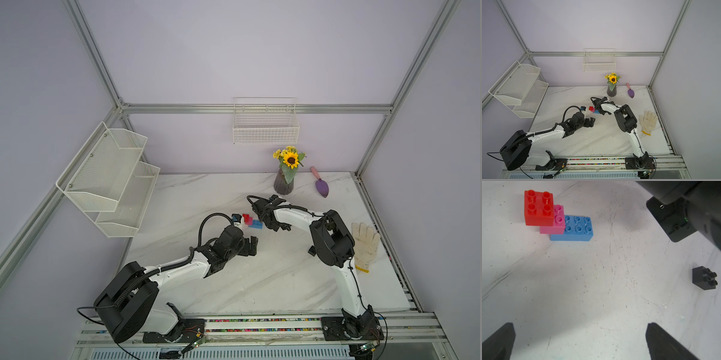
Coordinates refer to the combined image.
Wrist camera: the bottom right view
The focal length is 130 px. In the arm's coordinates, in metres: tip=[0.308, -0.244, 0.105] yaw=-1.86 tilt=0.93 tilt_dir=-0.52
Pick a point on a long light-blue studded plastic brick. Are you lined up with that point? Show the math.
Long light-blue studded plastic brick: at (576, 227)
Where the gripper would land if lowered straight down: (562, 326)
Gap right in the image ≈ 0.009 m
Gap up in the image ≈ 0.122 m
Image right, in the arm's axes = (cos(yaw), sin(yaw)) = (cos(-1.86), sin(-1.86)) = (-0.285, -0.958)
Image up, in the arm's axes = (-sin(yaw), cos(yaw)) = (0.958, -0.285)
Move = gap right × image right + gap up × image up = 0.009 × (-0.285, -0.958) + 0.122 × (0.958, -0.285) = (0.114, -0.043) m
New position = tip + move = (0.308, -0.244) + (0.114, -0.043) = (0.422, -0.287) m
Length of the move = √(0.114² + (-0.043)²) = 0.122 m
Lined up (within 0.02 m)? 0.122 ≥ 0.02, so no
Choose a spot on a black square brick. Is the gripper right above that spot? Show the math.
Black square brick: at (704, 277)
Where the gripper would land if lowered straight down: (562, 326)
Gap right in the image ≈ 0.260 m
Gap up in the image ≈ 0.073 m
Image right, in the arm's axes = (cos(yaw), sin(yaw)) = (cos(-1.86), sin(-1.86)) = (-0.285, -0.958)
Image up, in the arm's axes = (-sin(yaw), cos(yaw)) = (0.958, -0.285)
Move = gap right × image right + gap up × image up = 0.260 × (-0.285, -0.958) + 0.073 × (0.958, -0.285) = (-0.004, -0.270) m
New position = tip + move = (0.308, -0.244) + (-0.004, -0.270) = (0.304, -0.514) m
Length of the move = √((-0.004)² + (-0.270)²) = 0.270 m
Lined up (within 0.02 m)? 0.270 ≥ 0.02, so no
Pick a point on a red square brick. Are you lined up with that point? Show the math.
Red square brick: at (539, 208)
Where the gripper would land if lowered straight down: (562, 326)
Gap right in the image ≈ -0.043 m
Gap up in the image ≈ 0.112 m
Image right, in the arm's axes = (cos(yaw), sin(yaw)) = (cos(-1.86), sin(-1.86)) = (-0.285, -0.958)
Image up, in the arm's axes = (-sin(yaw), cos(yaw)) = (0.958, -0.285)
Move = gap right × image right + gap up × image up = -0.043 × (-0.285, -0.958) + 0.112 × (0.958, -0.285) = (0.120, 0.009) m
New position = tip + move = (0.308, -0.244) + (0.120, 0.009) = (0.428, -0.235) m
Length of the move = √(0.120² + 0.009²) = 0.120 m
Lined up (within 0.02 m)? 0.120 ≥ 0.02, so no
